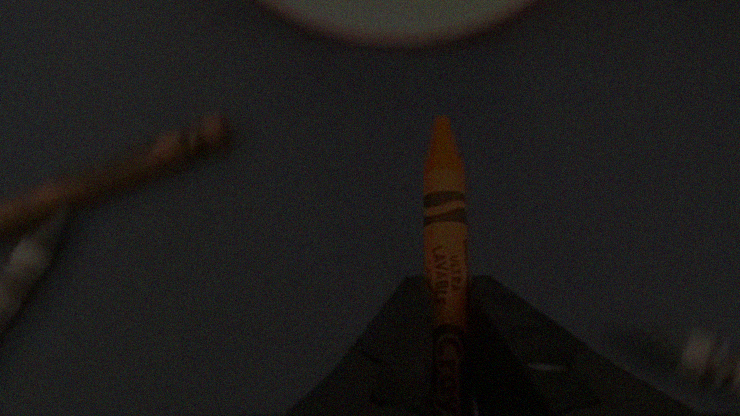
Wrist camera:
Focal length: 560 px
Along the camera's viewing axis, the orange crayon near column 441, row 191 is 11.0cm out.
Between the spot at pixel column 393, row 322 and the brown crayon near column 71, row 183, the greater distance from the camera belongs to the brown crayon near column 71, row 183.
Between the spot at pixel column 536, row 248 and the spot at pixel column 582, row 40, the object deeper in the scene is the spot at pixel column 582, row 40.
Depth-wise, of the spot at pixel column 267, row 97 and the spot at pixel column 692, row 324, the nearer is the spot at pixel column 692, row 324.
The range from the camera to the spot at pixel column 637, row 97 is 16.3cm.
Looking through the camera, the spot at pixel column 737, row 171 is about 15.1cm away.
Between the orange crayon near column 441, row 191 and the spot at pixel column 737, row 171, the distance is 9.7cm.
